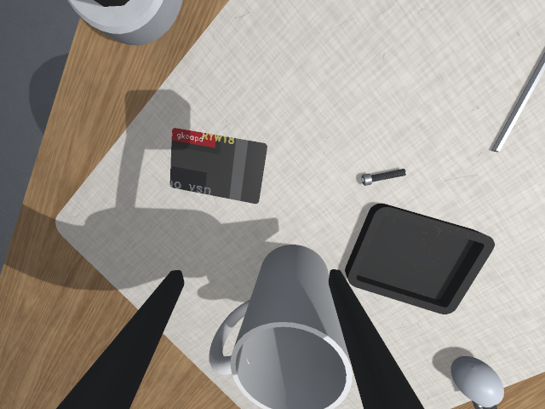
Prompt: Does the camera see the mug at (287, 352) at a greater distance than the card at (217, 165)?
Response: no

Prompt: What is the true 3D distance from point (362, 42) to the card at (217, 165)? Tell me briefly.
Response: The estimated distance from the card at (217, 165) to point (362, 42) is 5.7 in.

Prompt: How far is the tray at (416, 258) to the mug at (287, 352)? Tell me briefly.
Response: The 3D distance between the tray at (416, 258) and the mug at (287, 352) comes to 5.3 in.

Prompt: camera to point (68, 234) longer than camera to the tray at (416, 258)?
Response: yes

Prompt: Distance of the bulb at (478, 382) from the lens? Tell me briefly.
Response: The distance from the camera to the bulb at (478, 382) is 6.9 in.

Prompt: Depth of the bolt at (381, 176) from the viewer? Tell me briefly.
Response: The bolt at (381, 176) is at a depth of 6.5 in.

Prompt: How far does point (54, 400) lie from the point of view of this shot? Tell me briefly.
Response: Along the camera's viewing axis, point (54, 400) is 11.8 in out.

